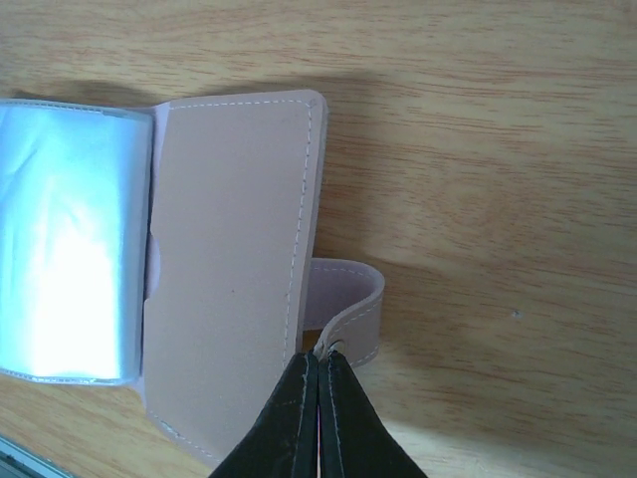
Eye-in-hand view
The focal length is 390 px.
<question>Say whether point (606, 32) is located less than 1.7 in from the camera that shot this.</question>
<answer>no</answer>
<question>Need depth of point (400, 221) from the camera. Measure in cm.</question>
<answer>Somewhere near 11 cm.</answer>
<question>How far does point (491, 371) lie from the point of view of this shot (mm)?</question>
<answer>106 mm or so.</answer>
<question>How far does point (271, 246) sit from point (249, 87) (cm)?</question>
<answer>Approximately 6 cm.</answer>
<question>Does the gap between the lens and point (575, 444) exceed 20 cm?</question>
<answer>no</answer>
